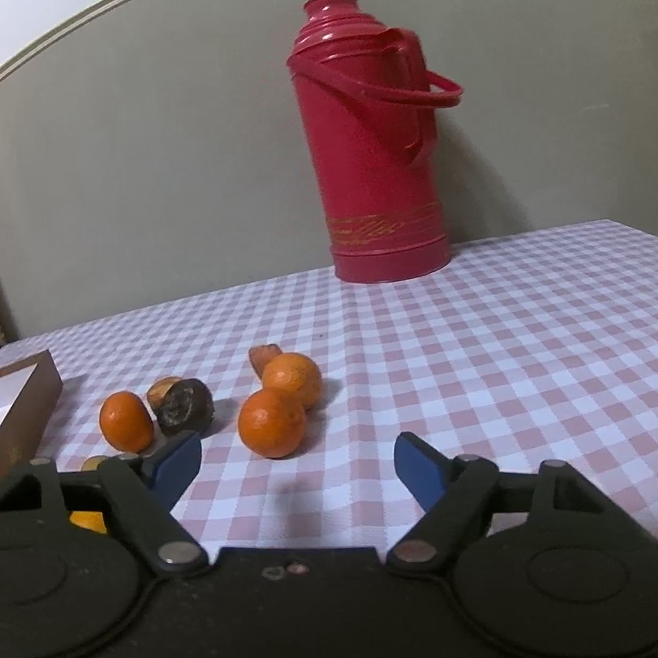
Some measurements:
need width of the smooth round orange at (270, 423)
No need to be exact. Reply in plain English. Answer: About 4 centimetres.
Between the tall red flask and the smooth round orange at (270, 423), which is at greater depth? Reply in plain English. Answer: The tall red flask is the farther one.
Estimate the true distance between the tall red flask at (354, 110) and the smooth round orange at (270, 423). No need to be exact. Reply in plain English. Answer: Looks like 33 centimetres.
